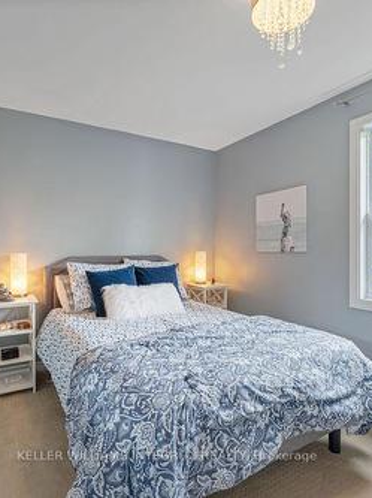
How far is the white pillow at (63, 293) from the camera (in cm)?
298.4
